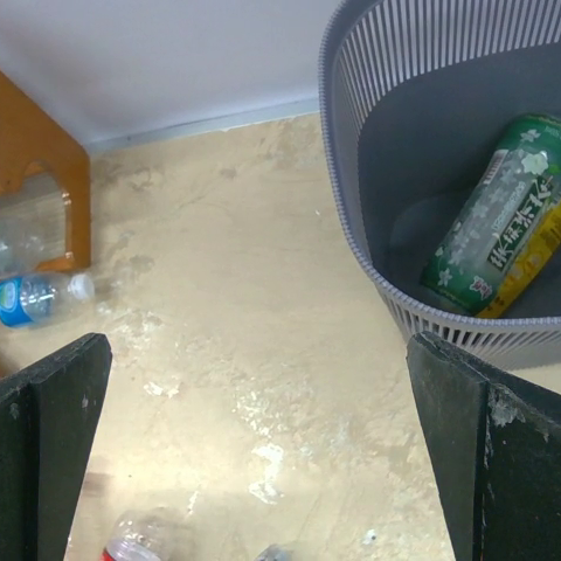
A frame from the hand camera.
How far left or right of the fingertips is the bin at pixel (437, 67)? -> Right: 13.8cm
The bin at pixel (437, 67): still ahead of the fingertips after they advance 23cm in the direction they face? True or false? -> True
